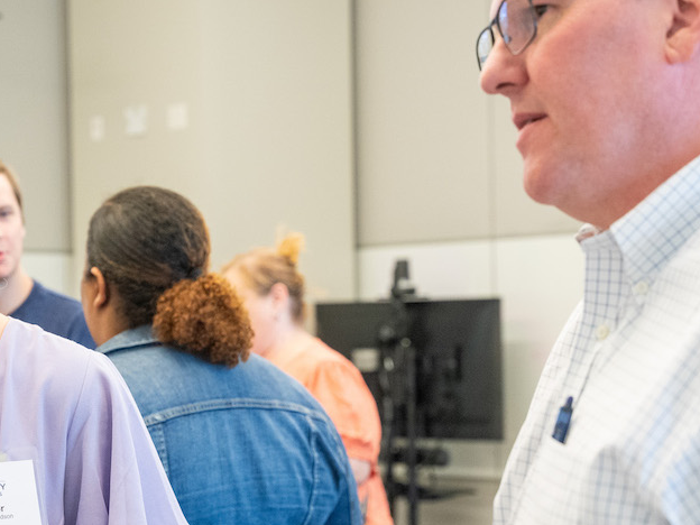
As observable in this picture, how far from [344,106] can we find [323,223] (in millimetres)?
676

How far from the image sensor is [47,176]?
23.1 ft

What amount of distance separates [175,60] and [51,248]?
126cm

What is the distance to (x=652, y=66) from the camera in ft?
3.67

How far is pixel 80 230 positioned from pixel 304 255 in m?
1.24

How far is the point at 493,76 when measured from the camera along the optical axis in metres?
1.21

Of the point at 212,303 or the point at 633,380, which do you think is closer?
the point at 633,380

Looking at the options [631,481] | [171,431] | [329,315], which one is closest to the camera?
[631,481]

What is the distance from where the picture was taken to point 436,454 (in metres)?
6.28

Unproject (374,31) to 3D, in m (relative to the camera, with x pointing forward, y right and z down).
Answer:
(7.20, 0.13, -1.26)

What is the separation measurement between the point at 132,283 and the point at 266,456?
1.19ft

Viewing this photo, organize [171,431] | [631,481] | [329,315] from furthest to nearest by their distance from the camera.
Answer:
1. [329,315]
2. [171,431]
3. [631,481]

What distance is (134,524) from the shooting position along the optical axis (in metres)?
1.46

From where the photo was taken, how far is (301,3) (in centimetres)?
696

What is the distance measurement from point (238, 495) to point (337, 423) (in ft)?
3.97

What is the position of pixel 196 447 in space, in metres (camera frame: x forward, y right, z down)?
(2.04, -0.24, 0.29)

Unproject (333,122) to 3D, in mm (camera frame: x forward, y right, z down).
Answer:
(7120, -93, -761)

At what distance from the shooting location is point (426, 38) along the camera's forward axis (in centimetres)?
694

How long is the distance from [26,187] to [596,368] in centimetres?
607

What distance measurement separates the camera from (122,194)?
2206mm

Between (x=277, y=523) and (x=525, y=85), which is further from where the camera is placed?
(x=277, y=523)

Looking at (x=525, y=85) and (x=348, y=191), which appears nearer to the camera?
(x=525, y=85)

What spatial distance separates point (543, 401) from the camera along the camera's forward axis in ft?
4.08
